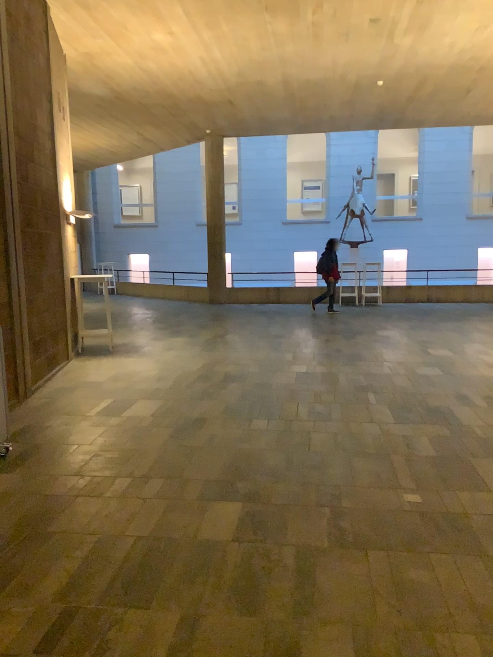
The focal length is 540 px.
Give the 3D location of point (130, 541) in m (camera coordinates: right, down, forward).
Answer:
(-0.61, 1.17, 2.89)

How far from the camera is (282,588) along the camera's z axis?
2.48 metres

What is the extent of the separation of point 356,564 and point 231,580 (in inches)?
24.4

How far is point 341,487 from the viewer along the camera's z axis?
3518 mm

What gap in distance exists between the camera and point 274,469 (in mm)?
3830

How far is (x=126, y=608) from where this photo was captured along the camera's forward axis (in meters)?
2.35

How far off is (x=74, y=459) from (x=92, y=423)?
0.82 meters

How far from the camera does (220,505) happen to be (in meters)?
3.30

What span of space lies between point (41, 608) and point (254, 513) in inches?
49.5

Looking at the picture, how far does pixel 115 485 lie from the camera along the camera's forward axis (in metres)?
3.59

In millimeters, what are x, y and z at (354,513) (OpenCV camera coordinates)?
(634, 1118, 3172)

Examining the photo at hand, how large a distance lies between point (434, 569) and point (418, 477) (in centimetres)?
109

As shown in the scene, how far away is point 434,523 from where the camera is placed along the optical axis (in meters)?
3.05

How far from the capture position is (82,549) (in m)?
2.82

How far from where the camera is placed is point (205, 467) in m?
3.88

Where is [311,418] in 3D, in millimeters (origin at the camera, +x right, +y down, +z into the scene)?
(590, 878, 4926)
